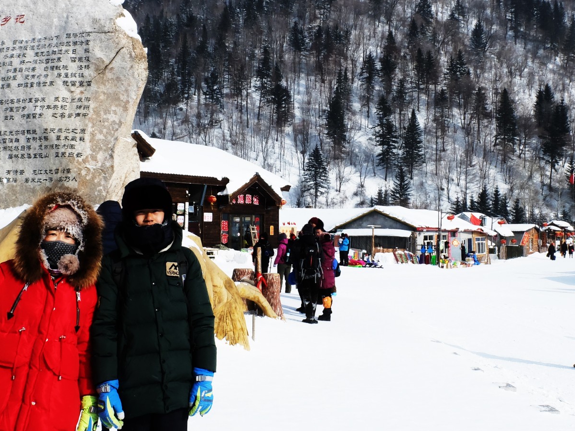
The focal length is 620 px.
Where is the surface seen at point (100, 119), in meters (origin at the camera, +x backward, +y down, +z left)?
(-8.09, -1.26, 2.45)

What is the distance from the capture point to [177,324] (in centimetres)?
277

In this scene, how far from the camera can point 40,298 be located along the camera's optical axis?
2625 mm

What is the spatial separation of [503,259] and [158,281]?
56342 millimetres

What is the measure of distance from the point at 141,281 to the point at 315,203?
7568 centimetres

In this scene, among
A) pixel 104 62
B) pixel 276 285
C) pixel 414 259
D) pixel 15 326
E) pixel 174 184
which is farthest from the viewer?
pixel 414 259

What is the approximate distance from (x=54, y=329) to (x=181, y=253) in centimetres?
61

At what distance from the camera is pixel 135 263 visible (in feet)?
9.12

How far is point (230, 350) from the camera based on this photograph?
7.51m

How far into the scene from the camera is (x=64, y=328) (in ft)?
8.61

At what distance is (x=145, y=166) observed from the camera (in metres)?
27.0

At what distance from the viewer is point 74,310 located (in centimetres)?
266

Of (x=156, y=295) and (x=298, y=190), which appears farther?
(x=298, y=190)

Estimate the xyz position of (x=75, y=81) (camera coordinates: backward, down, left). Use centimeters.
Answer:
(-807, -176, 278)

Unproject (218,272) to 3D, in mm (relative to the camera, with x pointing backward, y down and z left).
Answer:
(-7940, 718, 877)

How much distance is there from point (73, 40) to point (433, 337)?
7239 mm

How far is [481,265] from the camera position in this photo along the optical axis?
133 feet

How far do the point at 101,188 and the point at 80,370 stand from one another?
5.66 m

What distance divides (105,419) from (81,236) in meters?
0.77

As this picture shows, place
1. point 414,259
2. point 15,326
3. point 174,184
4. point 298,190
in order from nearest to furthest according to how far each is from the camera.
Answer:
point 15,326
point 174,184
point 414,259
point 298,190

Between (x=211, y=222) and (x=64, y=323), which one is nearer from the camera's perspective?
(x=64, y=323)

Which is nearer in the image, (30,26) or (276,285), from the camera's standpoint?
(30,26)

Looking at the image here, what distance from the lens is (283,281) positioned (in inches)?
645
